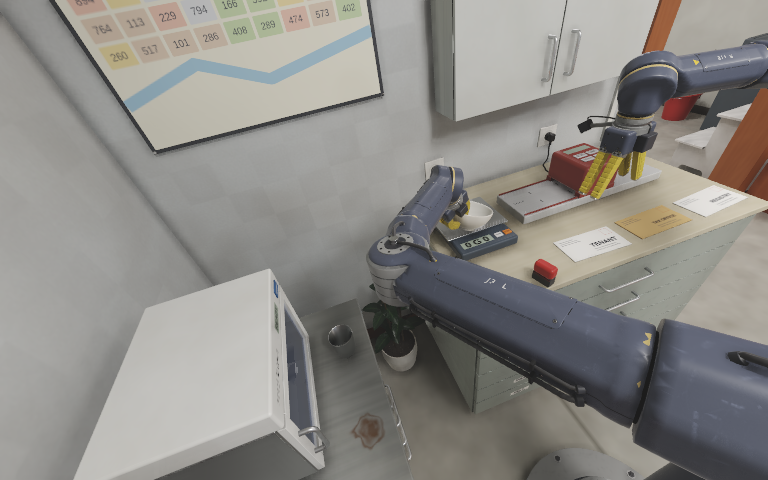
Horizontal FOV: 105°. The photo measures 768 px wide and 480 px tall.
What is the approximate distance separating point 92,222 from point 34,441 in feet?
1.556

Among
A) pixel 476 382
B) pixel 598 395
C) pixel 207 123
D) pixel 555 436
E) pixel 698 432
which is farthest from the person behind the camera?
pixel 555 436

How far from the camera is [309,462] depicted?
0.621 meters

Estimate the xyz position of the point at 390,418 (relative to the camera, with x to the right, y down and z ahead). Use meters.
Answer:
(0.016, 0.430, 0.720)

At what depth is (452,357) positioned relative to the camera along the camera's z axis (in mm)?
1373

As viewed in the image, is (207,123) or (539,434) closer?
(207,123)

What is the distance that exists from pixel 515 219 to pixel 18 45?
57.16 inches

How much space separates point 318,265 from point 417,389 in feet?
2.668

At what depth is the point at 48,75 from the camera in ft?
2.458

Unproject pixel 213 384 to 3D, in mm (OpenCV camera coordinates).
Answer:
(-298, 252, 522)

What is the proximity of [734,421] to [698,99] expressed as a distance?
4.711 metres

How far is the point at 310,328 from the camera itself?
3.149 feet

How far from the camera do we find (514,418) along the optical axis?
1356 millimetres

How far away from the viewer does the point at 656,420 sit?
0.750 ft

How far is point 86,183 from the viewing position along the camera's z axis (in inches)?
29.84

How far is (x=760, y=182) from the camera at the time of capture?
6.643 ft

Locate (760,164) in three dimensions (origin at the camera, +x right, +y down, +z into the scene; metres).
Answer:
(2.467, -0.495, 1.958)

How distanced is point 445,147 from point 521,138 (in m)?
0.362

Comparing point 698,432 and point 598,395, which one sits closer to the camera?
point 698,432

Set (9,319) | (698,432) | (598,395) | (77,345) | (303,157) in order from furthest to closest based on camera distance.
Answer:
(303,157), (77,345), (9,319), (598,395), (698,432)

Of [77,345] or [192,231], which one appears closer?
[77,345]

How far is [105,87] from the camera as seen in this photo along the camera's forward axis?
0.797 m

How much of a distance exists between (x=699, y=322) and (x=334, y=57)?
214.1 cm
